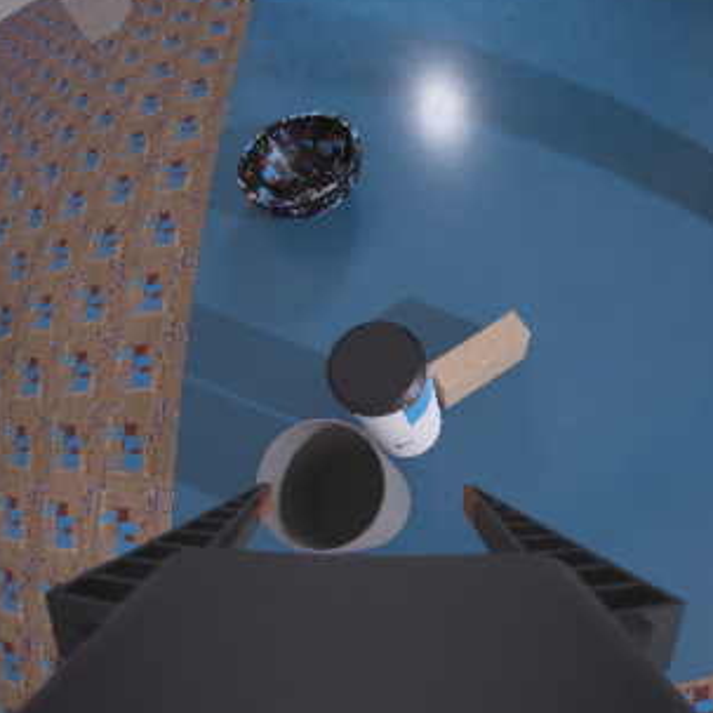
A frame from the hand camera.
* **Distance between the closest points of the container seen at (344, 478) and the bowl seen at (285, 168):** 20 cm
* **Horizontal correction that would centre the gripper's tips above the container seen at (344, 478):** 5 cm
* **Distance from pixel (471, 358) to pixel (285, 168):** 29 cm
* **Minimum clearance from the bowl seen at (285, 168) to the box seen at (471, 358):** 17 cm
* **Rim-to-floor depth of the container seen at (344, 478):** 11 cm
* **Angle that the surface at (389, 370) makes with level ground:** 0°
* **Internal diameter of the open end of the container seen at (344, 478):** 7 cm
